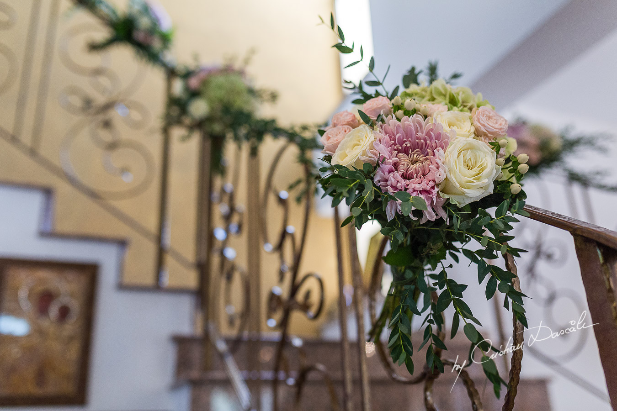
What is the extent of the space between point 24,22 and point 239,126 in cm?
228

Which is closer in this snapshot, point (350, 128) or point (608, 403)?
point (350, 128)

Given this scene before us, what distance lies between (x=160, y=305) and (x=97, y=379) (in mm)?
396

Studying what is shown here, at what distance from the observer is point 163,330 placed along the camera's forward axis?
7.60 ft

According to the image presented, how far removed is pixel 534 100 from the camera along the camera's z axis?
302 centimetres

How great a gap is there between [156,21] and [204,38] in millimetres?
1319

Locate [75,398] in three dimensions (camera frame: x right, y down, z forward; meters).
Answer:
(-0.98, 0.81, 2.14)

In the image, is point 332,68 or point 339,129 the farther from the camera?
point 332,68

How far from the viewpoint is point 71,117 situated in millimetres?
3344

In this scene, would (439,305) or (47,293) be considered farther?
(47,293)

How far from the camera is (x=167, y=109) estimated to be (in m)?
2.60

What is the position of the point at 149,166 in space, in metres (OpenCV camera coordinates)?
(-1.09, -0.27, 3.49)

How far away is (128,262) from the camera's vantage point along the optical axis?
10.6ft

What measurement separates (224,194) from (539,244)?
1546 mm

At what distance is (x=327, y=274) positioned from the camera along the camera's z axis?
154 inches

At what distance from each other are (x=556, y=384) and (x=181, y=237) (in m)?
2.41

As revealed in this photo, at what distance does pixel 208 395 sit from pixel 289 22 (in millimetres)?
3424

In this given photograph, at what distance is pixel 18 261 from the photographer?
2283 millimetres

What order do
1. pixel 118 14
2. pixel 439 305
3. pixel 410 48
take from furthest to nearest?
pixel 118 14
pixel 410 48
pixel 439 305

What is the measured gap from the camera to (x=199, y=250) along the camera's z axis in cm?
239

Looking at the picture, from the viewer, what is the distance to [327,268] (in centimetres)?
394

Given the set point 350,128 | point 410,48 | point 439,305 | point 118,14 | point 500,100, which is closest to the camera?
point 439,305

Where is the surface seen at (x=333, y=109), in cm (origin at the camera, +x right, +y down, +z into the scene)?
(19, -74, 395)
